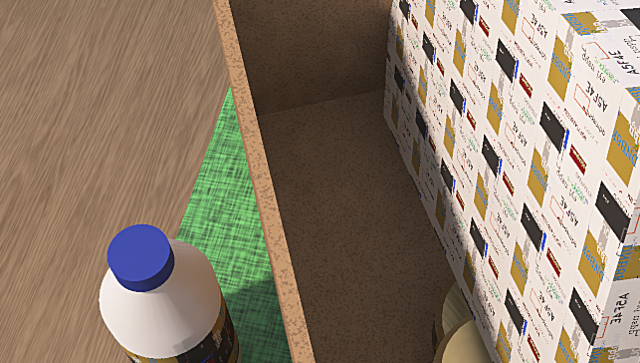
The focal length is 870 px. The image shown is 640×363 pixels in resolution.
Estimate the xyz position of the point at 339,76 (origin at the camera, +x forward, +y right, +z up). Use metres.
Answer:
(0.619, 0.014, 0.075)

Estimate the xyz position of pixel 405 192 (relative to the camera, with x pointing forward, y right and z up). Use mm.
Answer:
(599, 59, -8)

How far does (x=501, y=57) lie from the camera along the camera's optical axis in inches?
15.30

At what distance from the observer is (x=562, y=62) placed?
32.7 cm

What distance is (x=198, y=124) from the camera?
5.291 feet

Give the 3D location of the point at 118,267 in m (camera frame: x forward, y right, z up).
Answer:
(0.411, -0.095, -0.041)

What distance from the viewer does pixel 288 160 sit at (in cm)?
61.6

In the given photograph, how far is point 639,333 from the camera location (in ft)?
1.09

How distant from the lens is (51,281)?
4.801 feet

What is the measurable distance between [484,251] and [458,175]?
0.05m

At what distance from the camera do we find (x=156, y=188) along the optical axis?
1.55 metres

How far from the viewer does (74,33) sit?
1736 mm

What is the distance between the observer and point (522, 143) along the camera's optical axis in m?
0.38
